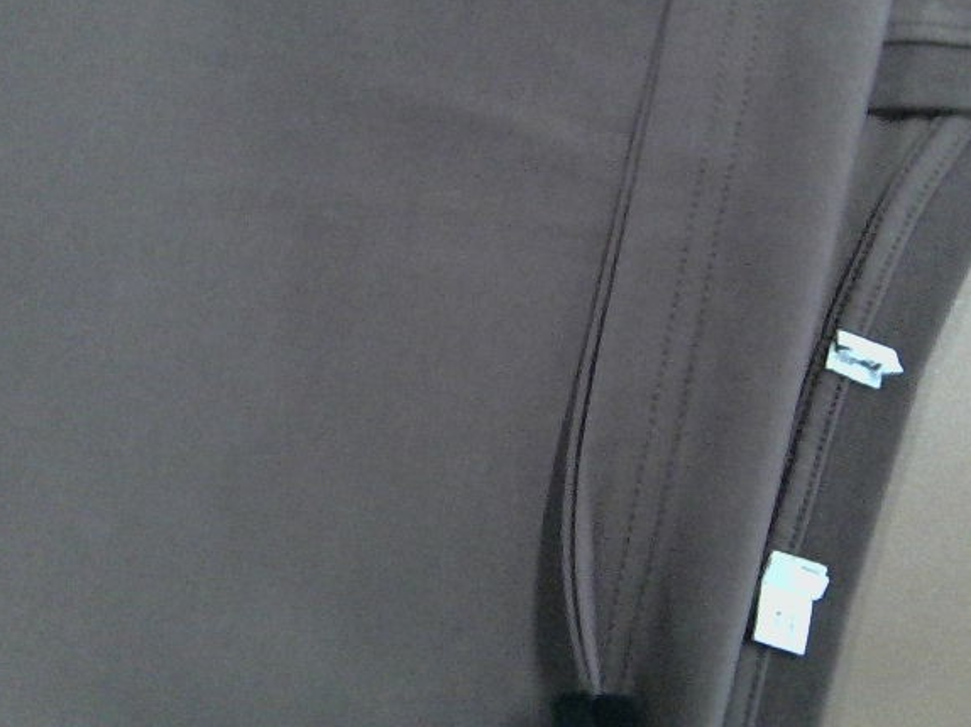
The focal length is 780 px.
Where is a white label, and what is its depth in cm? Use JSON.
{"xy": [860, 359], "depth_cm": 17.1}
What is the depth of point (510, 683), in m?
0.168
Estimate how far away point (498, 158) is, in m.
0.184
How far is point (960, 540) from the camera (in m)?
0.168
